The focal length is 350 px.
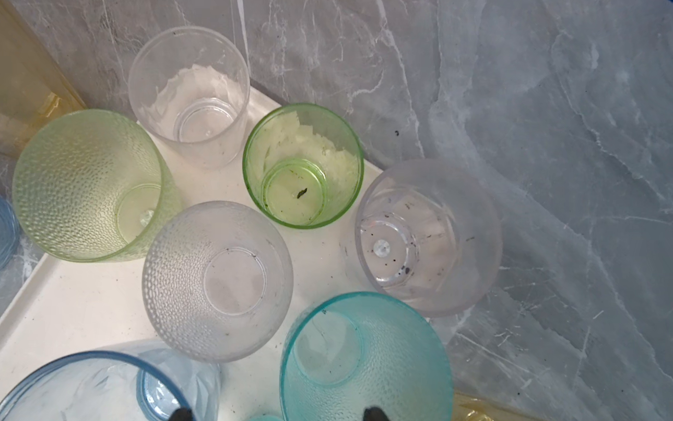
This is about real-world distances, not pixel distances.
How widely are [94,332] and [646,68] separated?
0.530m

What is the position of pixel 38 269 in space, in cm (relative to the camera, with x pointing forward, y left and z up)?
(22.6, 21.8, -4.0)

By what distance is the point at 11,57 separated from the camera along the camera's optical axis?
15.7cm

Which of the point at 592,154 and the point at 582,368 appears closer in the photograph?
the point at 582,368

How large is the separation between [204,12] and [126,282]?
0.751 feet

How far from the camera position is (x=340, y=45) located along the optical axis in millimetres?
325

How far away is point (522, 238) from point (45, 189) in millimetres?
346

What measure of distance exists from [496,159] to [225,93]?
0.779 feet

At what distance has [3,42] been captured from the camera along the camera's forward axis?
0.150m

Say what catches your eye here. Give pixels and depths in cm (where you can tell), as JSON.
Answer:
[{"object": "teal glasses", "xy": [364, 384]}, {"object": "cream tray", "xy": [55, 323], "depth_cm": 23.1}, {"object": "round clear glass", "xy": [428, 236]}]

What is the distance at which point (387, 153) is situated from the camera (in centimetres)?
31.4

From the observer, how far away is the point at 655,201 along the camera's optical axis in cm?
35.6

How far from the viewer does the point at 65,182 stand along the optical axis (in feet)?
0.534

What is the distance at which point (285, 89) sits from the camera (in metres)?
0.307

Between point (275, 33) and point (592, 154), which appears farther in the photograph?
point (592, 154)

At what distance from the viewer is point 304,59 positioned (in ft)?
1.036

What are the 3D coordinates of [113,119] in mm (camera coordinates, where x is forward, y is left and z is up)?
(173, 119, 45)

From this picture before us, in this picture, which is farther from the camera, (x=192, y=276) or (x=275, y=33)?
(x=275, y=33)
